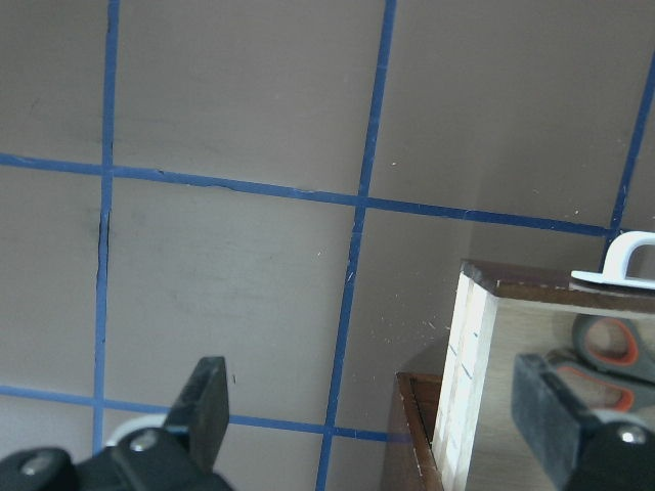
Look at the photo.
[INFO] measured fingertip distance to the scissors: 10.4 in
